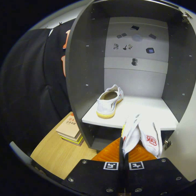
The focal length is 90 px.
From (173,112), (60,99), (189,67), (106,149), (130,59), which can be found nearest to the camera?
(106,149)

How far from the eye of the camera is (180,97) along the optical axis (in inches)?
8.37

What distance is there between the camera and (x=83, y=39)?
22.8cm

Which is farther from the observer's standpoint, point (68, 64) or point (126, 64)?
point (126, 64)

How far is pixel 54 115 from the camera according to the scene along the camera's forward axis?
101.0cm

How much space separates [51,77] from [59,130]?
70.4 centimetres

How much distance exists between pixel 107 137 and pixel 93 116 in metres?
0.193

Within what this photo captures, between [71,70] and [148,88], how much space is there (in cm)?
40.8

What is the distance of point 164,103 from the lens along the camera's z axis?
0.344 metres

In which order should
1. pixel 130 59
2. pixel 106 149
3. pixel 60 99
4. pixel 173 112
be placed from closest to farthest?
pixel 106 149, pixel 173 112, pixel 130 59, pixel 60 99

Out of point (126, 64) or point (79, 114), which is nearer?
point (79, 114)

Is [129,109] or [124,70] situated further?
[124,70]

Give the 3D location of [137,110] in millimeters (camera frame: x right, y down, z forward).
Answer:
(151, 57, 320)

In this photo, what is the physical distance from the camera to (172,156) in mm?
142

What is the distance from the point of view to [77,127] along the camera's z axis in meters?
0.525

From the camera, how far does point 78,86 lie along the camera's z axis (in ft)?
0.889

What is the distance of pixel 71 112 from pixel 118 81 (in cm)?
67.0

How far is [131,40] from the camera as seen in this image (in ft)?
1.193

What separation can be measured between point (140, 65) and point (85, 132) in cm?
44.4

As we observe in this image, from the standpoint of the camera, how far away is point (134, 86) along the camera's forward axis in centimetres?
46.2

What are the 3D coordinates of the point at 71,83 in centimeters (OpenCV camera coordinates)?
(-7.5, -4.6, 24.2)

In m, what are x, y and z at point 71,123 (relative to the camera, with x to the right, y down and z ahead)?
(-0.188, 0.188, 0.575)

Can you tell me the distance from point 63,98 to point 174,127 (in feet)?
3.543
